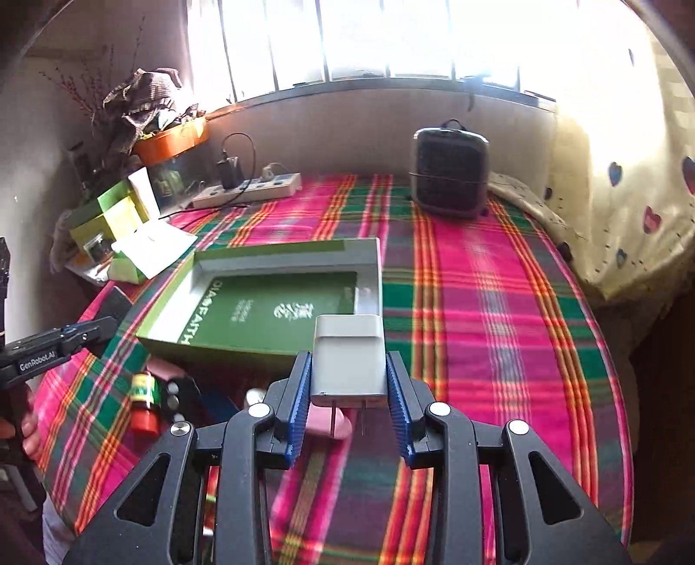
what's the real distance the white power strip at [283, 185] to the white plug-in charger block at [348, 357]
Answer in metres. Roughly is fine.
approximately 0.46 metres
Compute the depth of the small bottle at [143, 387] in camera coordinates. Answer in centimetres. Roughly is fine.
approximately 17 centimetres
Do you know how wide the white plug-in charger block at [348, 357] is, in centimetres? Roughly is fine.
approximately 3 centimetres
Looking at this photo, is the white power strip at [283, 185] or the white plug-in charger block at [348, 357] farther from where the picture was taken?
the white power strip
